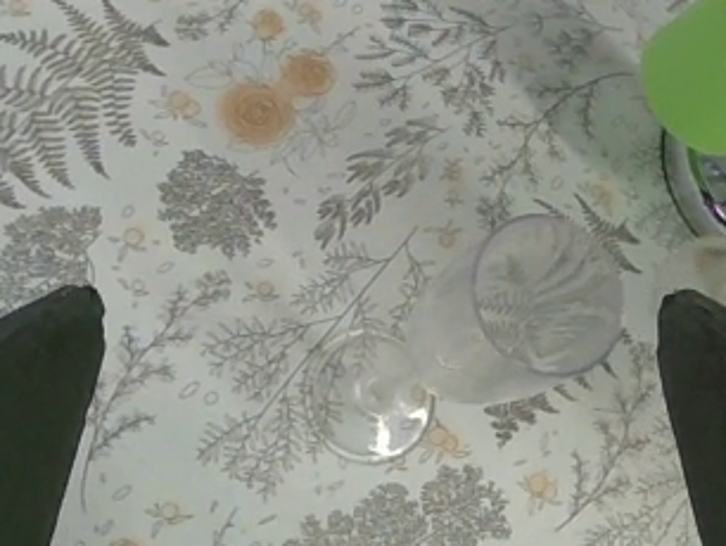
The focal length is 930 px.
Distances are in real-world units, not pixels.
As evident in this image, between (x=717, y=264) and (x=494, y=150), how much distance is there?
159mm

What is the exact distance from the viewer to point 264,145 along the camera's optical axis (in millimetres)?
510

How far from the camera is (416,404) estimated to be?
0.492 meters

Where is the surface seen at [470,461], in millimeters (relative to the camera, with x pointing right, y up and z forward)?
(57, -98, 492)

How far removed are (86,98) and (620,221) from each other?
317 mm

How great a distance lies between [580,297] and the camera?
11.65 inches

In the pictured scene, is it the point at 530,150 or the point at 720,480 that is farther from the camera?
the point at 530,150

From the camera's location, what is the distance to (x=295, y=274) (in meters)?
0.495

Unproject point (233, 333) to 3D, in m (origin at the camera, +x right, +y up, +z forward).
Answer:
(-0.065, -0.030, 0.478)

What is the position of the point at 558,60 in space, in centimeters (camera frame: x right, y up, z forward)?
(12.5, 13.6, 57.8)

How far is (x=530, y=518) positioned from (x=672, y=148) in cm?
24.6

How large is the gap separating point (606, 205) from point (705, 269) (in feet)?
0.245

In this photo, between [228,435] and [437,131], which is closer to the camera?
[228,435]

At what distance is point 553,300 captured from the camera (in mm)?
294

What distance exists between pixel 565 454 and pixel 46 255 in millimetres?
291

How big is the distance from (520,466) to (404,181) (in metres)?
0.168

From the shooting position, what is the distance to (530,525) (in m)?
0.491

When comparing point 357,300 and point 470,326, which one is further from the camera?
point 357,300

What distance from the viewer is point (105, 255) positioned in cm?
47.1

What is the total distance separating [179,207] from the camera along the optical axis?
0.488 m

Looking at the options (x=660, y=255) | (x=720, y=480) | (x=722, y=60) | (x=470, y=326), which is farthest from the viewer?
(x=660, y=255)

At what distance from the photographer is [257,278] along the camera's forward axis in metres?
0.488

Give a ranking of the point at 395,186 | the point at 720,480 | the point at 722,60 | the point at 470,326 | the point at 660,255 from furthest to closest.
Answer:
the point at 660,255
the point at 395,186
the point at 722,60
the point at 470,326
the point at 720,480
